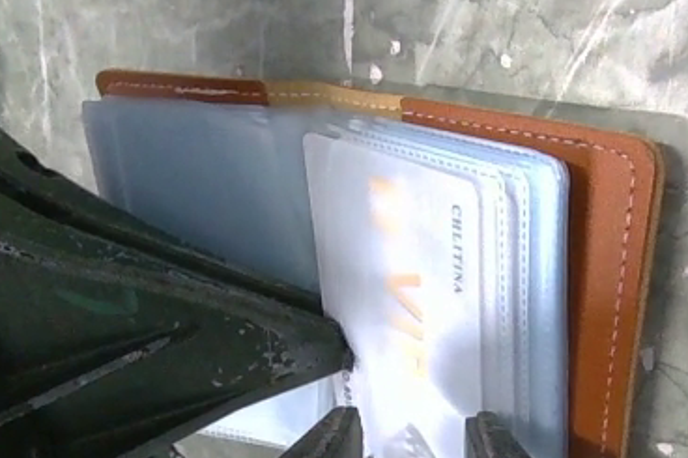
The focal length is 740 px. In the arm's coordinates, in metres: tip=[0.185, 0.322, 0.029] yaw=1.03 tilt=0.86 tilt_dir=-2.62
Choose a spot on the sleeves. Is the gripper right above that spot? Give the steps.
Sleeves: at (531, 266)
Where the gripper would land: (455, 402)
Gap right in the picture ≈ 0.018 m
Gap up in the picture ≈ 0.036 m
Picture right, in the arm's axes = (cos(yaw), sin(yaw)) = (cos(1.03), sin(1.03)) = (0.515, 0.857)
Picture up, in the arm's axes = (-sin(yaw), cos(yaw)) = (-0.857, 0.515)
Move = gap right * picture right + gap up * picture up = 0.018 * (0.515, 0.857) + 0.036 * (-0.857, 0.515) = (-0.022, 0.034) m
Target = tip + move = (0.185, 0.322) + (-0.022, 0.034) = (0.163, 0.356) m
Distance to move = sqrt((-0.022)^2 + 0.034^2) = 0.040 m
Lined up (within 0.02 m)? 0.040 >= 0.02, so no
